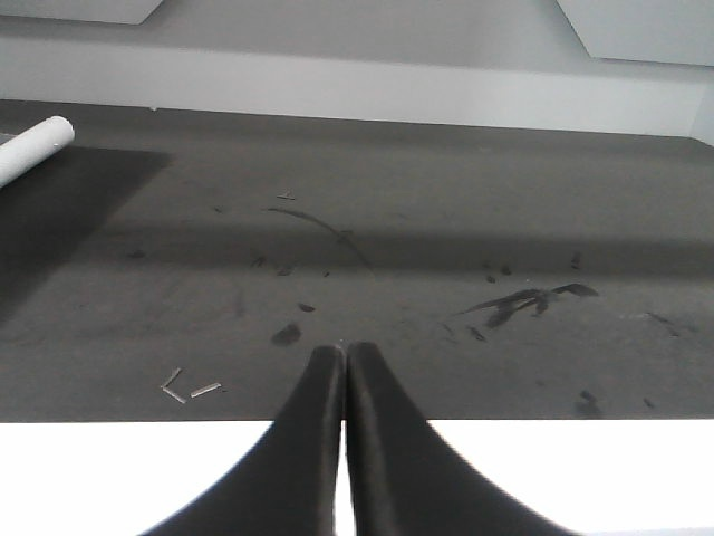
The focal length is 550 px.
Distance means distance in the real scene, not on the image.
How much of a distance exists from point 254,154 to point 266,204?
0.182 m

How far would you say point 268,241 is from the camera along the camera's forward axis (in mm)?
517

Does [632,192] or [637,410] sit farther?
[632,192]

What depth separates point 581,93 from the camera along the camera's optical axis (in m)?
0.990

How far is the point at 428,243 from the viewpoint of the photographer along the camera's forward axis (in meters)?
0.537

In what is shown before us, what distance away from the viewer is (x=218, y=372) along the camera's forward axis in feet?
0.991

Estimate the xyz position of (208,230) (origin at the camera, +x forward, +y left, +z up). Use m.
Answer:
(0.531, 0.131, 0.011)

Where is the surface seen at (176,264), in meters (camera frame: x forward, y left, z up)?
(0.467, 0.142, -0.018)

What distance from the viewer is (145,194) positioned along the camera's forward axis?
1.969 ft

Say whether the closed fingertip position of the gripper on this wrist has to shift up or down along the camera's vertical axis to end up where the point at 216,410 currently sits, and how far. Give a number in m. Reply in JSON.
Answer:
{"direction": "down", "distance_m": 0.054}

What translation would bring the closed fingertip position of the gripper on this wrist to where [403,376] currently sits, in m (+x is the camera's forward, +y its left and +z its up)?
(0.236, -0.038, -0.057)

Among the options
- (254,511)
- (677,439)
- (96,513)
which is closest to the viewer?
(254,511)

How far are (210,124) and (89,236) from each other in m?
0.413

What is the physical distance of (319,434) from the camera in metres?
0.081

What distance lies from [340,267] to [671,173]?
0.603m

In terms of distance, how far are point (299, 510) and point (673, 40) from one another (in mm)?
1090

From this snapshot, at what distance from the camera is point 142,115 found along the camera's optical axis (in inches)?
35.13

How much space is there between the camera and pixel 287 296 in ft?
1.419

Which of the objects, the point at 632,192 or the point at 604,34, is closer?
the point at 632,192

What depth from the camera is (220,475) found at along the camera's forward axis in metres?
0.235

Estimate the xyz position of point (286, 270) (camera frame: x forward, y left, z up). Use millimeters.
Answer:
(470, 50, -24)

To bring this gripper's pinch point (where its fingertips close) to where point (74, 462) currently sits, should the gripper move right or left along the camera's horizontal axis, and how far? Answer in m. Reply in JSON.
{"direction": "left", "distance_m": 0.126}

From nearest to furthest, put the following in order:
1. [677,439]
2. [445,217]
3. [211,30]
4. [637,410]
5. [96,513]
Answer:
[96,513] → [677,439] → [637,410] → [445,217] → [211,30]

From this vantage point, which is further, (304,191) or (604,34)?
(604,34)

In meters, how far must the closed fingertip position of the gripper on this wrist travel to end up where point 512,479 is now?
0.187

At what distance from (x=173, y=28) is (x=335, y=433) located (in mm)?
927

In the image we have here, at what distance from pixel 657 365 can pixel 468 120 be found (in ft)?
2.242
